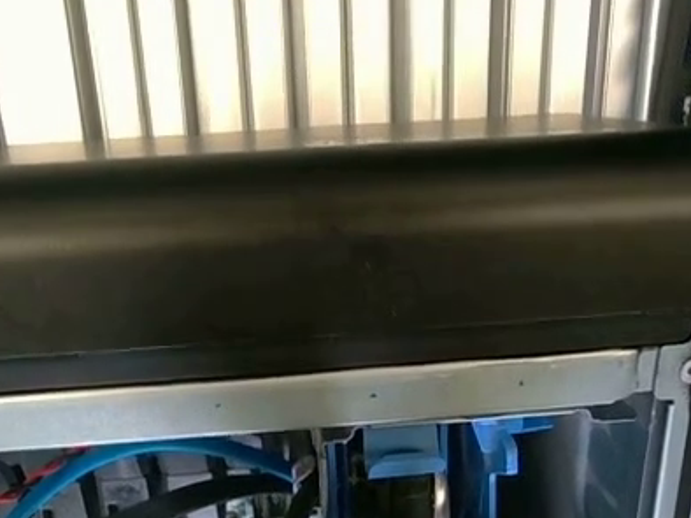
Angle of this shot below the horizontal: 74°
